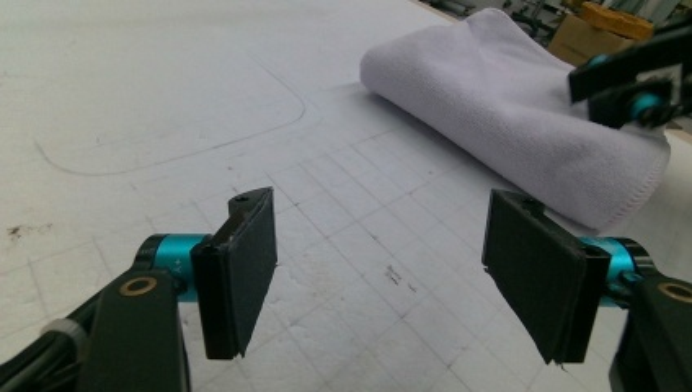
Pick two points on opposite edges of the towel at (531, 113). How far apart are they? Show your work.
Actual size ≈ 16.9 cm
Opposite edges: (411, 34), (651, 192)
Size in the image = √((651 - 411)² + (192 - 34)²) = 287 px
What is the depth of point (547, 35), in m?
3.145
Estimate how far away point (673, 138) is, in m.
0.350
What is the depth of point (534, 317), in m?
0.078
